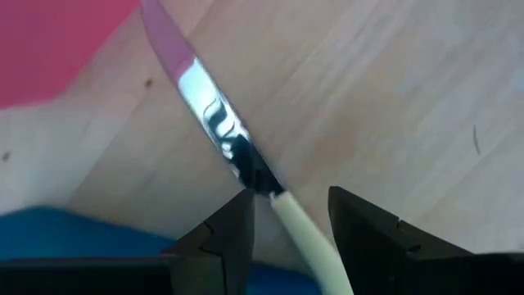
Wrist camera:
Which side of the cream-handled knife at x=299, y=233 is the inner side, facing the shiny blade at x=205, y=106, in the image, left or right?
1: left
2: right
1: left

In OpenGL-style texture coordinates with v = 0 at the bottom of the image, which has the smaller v, the cream-handled knife at x=299, y=233 or the shiny blade at x=205, y=106?
1: the shiny blade
2: the cream-handled knife
2: the cream-handled knife

If a bug swapped left and right in a detector, which object would it wrongly call the left one, the shiny blade at x=205, y=106 or the cream-handled knife at x=299, y=233?
1: the cream-handled knife
2: the shiny blade
1: the cream-handled knife

